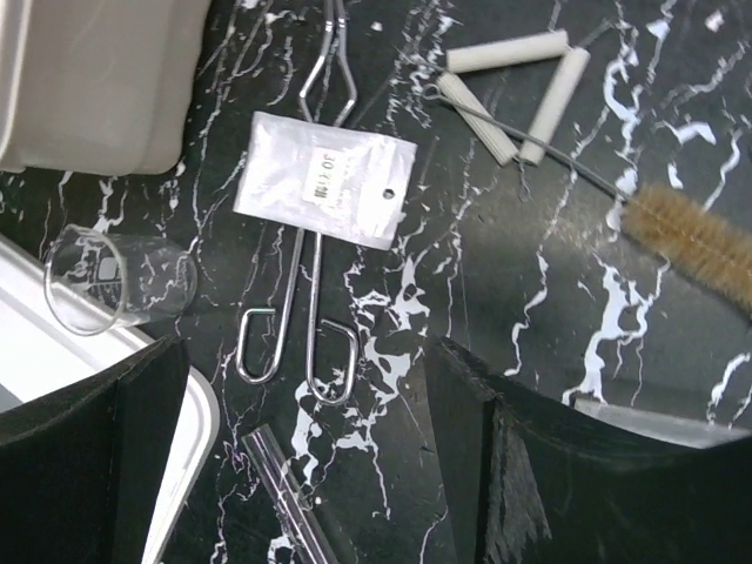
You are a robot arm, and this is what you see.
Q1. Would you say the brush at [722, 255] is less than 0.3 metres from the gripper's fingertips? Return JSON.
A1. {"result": true}

